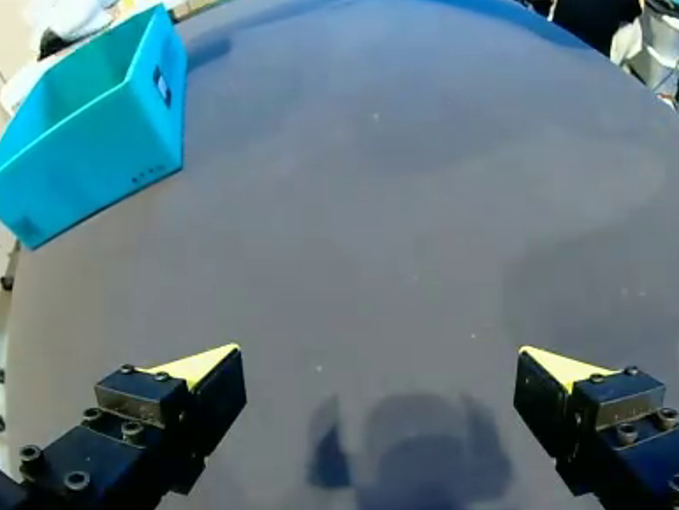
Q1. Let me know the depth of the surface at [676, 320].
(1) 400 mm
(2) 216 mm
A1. (2) 216 mm

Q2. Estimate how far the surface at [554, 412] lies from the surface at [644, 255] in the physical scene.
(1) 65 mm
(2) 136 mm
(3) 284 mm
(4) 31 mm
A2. (3) 284 mm

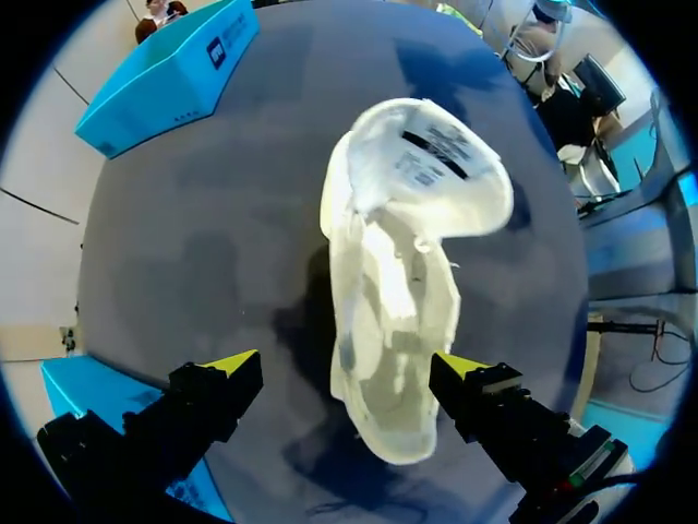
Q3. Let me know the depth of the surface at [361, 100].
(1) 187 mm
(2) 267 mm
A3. (2) 267 mm

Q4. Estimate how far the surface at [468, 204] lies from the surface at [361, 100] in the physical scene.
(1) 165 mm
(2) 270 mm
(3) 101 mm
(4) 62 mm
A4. (2) 270 mm

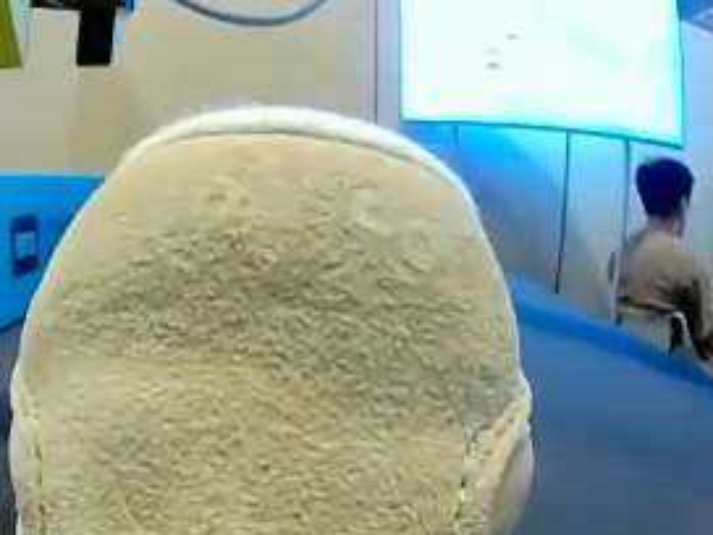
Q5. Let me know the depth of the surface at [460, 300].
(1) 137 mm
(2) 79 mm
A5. (2) 79 mm

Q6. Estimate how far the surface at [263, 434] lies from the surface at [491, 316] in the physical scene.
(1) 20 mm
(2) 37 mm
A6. (2) 37 mm

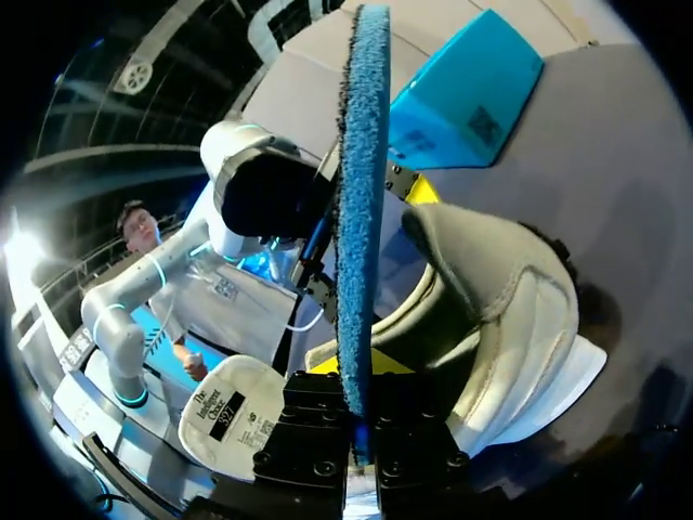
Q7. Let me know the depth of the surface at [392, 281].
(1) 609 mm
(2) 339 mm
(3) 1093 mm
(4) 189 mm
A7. (2) 339 mm

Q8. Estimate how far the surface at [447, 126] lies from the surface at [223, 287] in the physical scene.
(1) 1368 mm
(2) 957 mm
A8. (2) 957 mm

